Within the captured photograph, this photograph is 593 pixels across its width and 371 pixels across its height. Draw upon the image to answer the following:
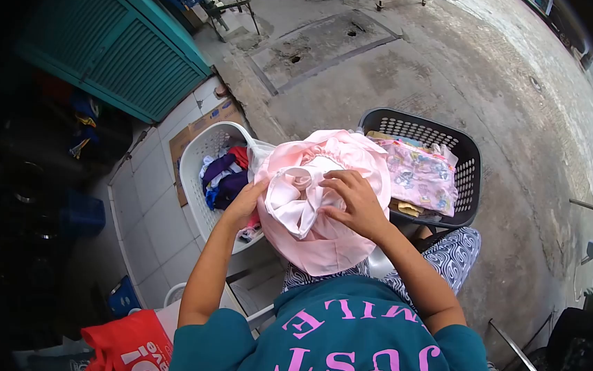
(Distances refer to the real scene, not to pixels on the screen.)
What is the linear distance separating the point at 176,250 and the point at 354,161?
4.050 ft

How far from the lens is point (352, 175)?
350mm

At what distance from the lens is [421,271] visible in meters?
0.285

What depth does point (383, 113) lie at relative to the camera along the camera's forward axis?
64.1cm

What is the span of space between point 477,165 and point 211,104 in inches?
56.81

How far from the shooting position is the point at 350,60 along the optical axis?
3.724 feet

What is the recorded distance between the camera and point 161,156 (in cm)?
130.7

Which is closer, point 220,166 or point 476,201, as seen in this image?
point 476,201

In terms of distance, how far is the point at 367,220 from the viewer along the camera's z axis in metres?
0.320

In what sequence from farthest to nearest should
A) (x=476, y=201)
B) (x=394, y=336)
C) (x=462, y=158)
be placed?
(x=462, y=158) > (x=476, y=201) > (x=394, y=336)

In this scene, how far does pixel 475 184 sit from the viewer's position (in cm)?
50.8

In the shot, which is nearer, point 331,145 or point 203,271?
point 203,271

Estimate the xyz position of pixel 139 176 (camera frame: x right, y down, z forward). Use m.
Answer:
(-1.197, -0.094, 1.307)

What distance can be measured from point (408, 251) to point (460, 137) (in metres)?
0.540

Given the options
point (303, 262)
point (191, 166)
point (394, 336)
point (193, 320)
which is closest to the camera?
point (394, 336)

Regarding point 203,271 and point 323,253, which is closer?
point 203,271

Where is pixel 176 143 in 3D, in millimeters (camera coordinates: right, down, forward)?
(-811, -296, 1275)

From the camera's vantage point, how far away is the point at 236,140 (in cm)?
83.5

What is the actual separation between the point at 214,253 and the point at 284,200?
163mm

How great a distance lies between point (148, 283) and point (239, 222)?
1354mm

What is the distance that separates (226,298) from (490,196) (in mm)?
1295

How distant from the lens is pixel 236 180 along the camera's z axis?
30.90 inches

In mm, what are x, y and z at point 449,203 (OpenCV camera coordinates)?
(482, 47, 545)
